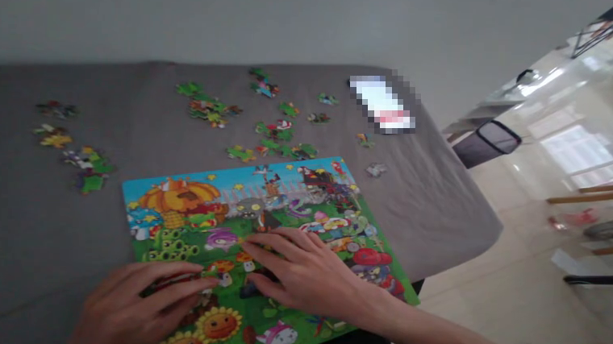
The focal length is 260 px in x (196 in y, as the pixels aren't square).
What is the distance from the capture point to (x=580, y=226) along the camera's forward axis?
4.219ft

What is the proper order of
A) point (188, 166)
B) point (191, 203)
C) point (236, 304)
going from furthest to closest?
point (188, 166) > point (191, 203) > point (236, 304)

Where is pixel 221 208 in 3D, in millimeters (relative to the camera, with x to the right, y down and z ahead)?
(-106, 62, 320)

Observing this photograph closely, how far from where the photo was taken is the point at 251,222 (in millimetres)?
320

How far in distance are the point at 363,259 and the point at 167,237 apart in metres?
0.240

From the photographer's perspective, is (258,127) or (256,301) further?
(258,127)

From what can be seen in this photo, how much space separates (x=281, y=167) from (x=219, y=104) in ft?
0.524

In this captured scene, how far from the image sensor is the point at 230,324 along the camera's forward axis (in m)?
0.241

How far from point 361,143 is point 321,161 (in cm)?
9.1

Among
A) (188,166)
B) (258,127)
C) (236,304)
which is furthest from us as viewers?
(258,127)

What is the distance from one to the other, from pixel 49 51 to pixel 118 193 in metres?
0.299

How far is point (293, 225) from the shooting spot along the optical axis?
12.89 inches

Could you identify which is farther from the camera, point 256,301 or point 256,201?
point 256,201

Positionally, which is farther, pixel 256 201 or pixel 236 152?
pixel 236 152

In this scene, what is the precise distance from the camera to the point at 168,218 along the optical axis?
0.970 feet

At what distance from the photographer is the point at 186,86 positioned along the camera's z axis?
0.418 metres

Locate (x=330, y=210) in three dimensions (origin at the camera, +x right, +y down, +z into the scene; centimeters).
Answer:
(3.4, 7.2, 35.3)

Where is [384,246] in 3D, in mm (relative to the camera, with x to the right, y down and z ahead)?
(108, 137, 337)

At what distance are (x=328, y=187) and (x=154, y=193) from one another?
22.3cm

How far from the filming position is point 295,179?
373 mm

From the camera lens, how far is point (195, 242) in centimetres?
28.6

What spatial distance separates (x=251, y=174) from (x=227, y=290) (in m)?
0.194

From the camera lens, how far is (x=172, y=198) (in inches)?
12.27
